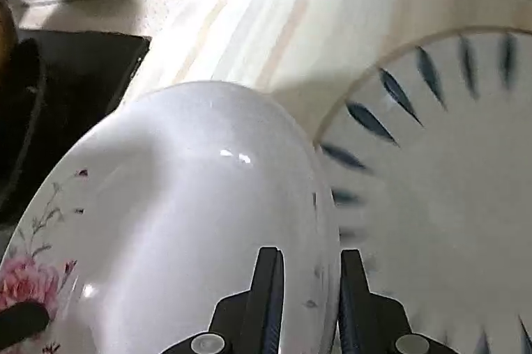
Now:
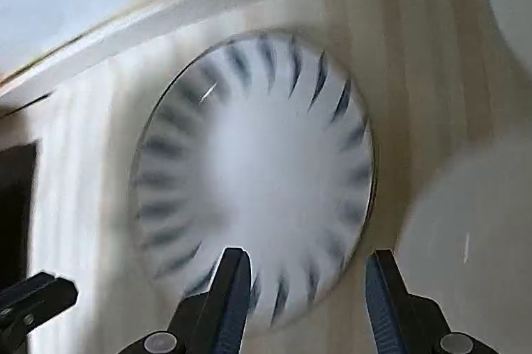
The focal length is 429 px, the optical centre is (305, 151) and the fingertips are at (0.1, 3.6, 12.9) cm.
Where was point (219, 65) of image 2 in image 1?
[481, 54]
